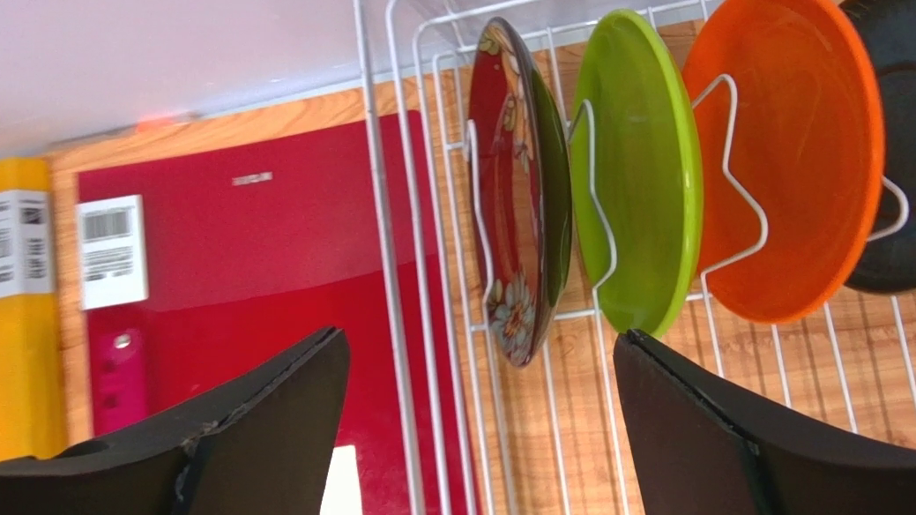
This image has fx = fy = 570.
[request] Is the dish rack located at (914,367) left or right of the fingertips from this viewpoint?
[reply] Right
[request] Which way, up or down in the image, would the orange plate located at (778,39) have to slide to end up at the green plate located at (648,151)?
[reply] Down
[request] Looking at this image, is the green plate located at (648,151) placed to the right or the left of the dish rack located at (914,367)?
[reply] Left
[request] In the picture, does the path from the orange plate located at (778,39) to the dish rack located at (914,367) go down or up?
[reply] Down
